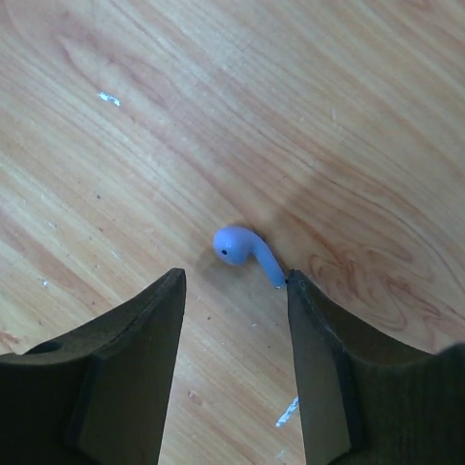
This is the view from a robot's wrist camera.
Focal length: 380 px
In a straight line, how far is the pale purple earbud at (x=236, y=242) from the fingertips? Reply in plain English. Measured from the fingertips, the pale purple earbud at (x=236, y=242) is 1.5 cm away.
